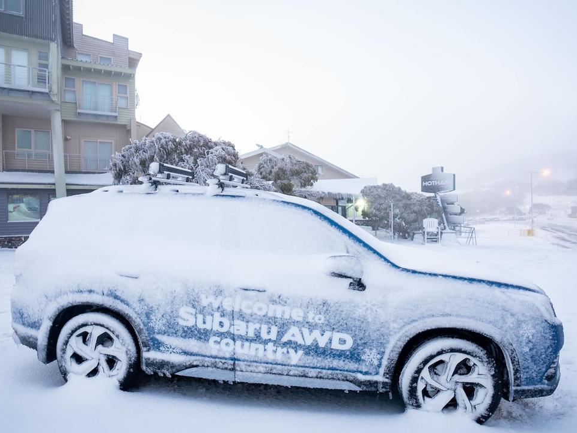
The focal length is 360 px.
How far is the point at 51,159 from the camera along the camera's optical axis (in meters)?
19.2

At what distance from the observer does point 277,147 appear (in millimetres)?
30049

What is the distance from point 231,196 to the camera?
10.4ft

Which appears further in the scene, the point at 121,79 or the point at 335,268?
the point at 121,79

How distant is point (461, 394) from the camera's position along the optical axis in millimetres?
2743

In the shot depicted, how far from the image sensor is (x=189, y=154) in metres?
13.7

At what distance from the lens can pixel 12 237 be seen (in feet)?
53.8

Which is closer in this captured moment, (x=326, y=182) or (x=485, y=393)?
(x=485, y=393)

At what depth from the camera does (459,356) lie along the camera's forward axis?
2727mm

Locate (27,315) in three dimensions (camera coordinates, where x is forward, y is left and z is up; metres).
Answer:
(3.11, 2.26, -0.86)

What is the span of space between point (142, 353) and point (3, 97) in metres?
18.6

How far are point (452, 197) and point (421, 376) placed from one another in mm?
23787

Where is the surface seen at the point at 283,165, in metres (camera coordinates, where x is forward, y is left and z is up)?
(16.29, 0.24, 2.32)

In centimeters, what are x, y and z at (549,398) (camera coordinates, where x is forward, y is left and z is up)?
(327, -233, -162)

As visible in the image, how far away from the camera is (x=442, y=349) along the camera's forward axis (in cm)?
270

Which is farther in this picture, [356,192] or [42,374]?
[356,192]

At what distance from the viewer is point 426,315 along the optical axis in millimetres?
2690

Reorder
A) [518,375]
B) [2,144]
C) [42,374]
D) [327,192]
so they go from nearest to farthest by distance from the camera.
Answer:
[518,375] < [42,374] < [2,144] < [327,192]

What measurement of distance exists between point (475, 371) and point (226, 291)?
1973 millimetres

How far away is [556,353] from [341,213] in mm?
25687

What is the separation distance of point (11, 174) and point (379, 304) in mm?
21055

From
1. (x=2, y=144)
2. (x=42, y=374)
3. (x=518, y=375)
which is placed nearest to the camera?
(x=518, y=375)

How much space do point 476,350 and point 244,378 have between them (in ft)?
5.75
